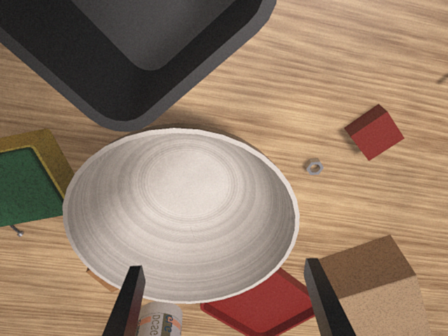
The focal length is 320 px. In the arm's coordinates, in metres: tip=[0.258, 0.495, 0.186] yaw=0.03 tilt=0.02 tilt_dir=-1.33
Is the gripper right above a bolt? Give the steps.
Bolt: at (17, 230)
Where the gripper would land: (218, 132)
Gap right in the image ≈ -0.193 m
Gap up in the image ≈ -0.109 m
Image right, in the arm's axes = (cos(yaw), sin(yaw)) = (cos(0.03), sin(0.03)) = (1.000, 0.030)
Image up, in the arm's axes = (-sin(yaw), cos(yaw)) = (-0.030, 1.000)
Move = gap right × image right + gap up × image up = -0.193 × (1.000, 0.030) + (-0.109) × (-0.030, 1.000) = (-0.190, -0.115) m
New position = tip + move = (0.258, 0.495) + (-0.190, -0.115) = (0.068, 0.380) m
Distance to move = √((-0.190)² + (-0.115)²) = 0.222 m
Lined up (within 0.02 m)? 0.222 ≥ 0.02, so no
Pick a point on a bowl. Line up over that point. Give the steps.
Bowl: at (182, 213)
Where the gripper would land: (218, 132)
Gap right in the image ≈ -0.037 m
Gap up in the image ≈ -0.098 m
Image right, in the arm's axes = (cos(yaw), sin(yaw)) = (cos(0.03), sin(0.03)) = (1.000, 0.030)
Image up, in the arm's axes = (-sin(yaw), cos(yaw)) = (-0.030, 1.000)
Move = gap right × image right + gap up × image up = -0.037 × (1.000, 0.030) + (-0.098) × (-0.030, 1.000) = (-0.034, -0.099) m
New position = tip + move = (0.258, 0.495) + (-0.034, -0.099) = (0.224, 0.396) m
Distance to move = √((-0.034)² + (-0.099)²) = 0.105 m
Already lined up (within 0.02 m)? 0.105 ≥ 0.02, so no
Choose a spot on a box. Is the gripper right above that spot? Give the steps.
Box: at (378, 289)
Where the gripper would land: (218, 132)
Gap right in the image ≈ 0.138 m
Gap up in the image ≈ -0.159 m
Image right, in the arm's axes = (cos(yaw), sin(yaw)) = (cos(0.03), sin(0.03)) = (1.000, 0.030)
Image up, in the arm's axes = (-sin(yaw), cos(yaw)) = (-0.030, 1.000)
Move = gap right × image right + gap up × image up = 0.138 × (1.000, 0.030) + (-0.159) × (-0.030, 1.000) = (0.143, -0.155) m
New position = tip + move = (0.258, 0.495) + (0.143, -0.155) = (0.401, 0.340) m
Distance to move = √(0.143² + (-0.155)²) = 0.211 m
Lined up (within 0.02 m)? 0.211 ≥ 0.02, so no
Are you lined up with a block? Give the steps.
Block: at (374, 132)
Where the gripper would land: (218, 132)
Gap right in the image ≈ 0.120 m
Gap up in the image ≈ -0.017 m
Image right, in the arm's axes = (cos(yaw), sin(yaw)) = (cos(0.03), sin(0.03)) = (1.000, 0.030)
Image up, in the arm's axes = (-sin(yaw), cos(yaw)) = (-0.030, 1.000)
Move = gap right × image right + gap up × image up = 0.120 × (1.000, 0.030) + (-0.017) × (-0.030, 1.000) = (0.121, -0.013) m
New position = tip + move = (0.258, 0.495) + (0.121, -0.013) = (0.379, 0.482) m
Distance to move = √(0.121² + (-0.013)²) = 0.122 m
Lined up (within 0.02 m)? 0.122 ≥ 0.02, so no
